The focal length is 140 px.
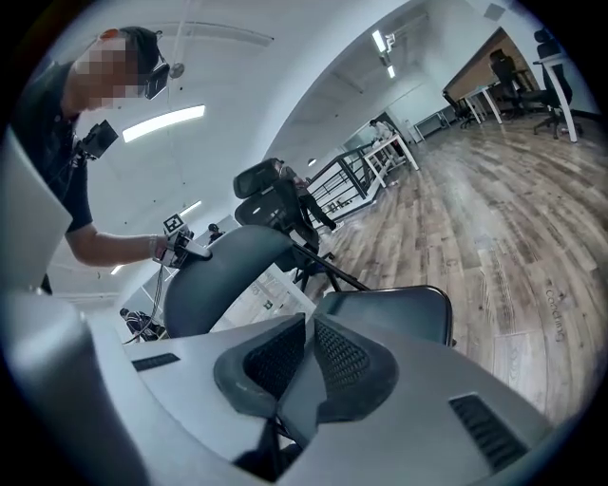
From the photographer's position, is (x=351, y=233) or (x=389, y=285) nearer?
(x=389, y=285)

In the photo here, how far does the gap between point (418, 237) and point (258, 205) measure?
1186 millimetres

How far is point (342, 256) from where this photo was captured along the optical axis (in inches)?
60.38

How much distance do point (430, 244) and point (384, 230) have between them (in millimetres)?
594

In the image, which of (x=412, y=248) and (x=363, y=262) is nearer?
(x=412, y=248)

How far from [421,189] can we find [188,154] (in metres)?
4.096

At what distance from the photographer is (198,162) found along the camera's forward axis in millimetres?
2572

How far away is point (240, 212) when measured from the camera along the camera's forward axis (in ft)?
2.873

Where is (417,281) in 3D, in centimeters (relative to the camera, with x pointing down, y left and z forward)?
(21.7, -62.4, 67.2)

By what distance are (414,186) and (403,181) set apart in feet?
1.819

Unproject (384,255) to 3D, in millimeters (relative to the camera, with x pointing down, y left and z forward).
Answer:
(105, -626, 1062)

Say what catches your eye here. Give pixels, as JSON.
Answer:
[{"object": "seat", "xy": [389, 308]}]

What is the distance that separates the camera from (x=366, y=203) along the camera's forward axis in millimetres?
2403

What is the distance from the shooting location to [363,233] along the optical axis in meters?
1.625

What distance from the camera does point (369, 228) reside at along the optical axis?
1649 millimetres

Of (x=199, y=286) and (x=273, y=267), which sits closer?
(x=199, y=286)

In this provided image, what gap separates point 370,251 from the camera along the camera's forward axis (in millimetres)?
1246

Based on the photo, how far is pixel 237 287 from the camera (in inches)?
15.10
